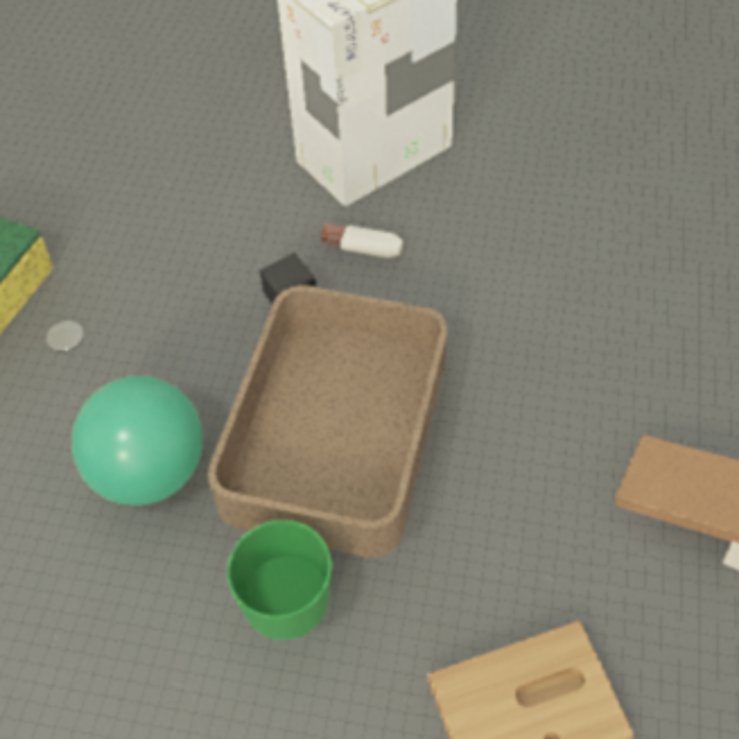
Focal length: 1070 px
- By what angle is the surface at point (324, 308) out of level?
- Roughly 90 degrees
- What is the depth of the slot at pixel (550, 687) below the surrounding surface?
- Roughly 8 mm
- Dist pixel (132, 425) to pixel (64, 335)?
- Roughly 139 mm
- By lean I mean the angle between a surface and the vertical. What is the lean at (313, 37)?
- Roughly 0 degrees
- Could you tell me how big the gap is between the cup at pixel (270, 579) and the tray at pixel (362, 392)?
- Roughly 6 mm
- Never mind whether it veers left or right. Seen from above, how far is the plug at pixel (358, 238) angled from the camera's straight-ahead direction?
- Roughly 72 degrees
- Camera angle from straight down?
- Roughly 35 degrees
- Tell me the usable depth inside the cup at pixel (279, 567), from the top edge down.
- Roughly 32 mm
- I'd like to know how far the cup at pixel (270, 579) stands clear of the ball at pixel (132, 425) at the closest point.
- Roughly 49 mm
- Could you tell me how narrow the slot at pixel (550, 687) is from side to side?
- Roughly 11 mm
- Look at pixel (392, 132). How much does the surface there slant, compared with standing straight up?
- Roughly 0 degrees
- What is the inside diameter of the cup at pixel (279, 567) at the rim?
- Roughly 47 mm
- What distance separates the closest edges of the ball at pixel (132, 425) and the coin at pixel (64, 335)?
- Roughly 73 mm
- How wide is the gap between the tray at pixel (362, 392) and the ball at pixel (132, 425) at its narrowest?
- Roughly 8 mm
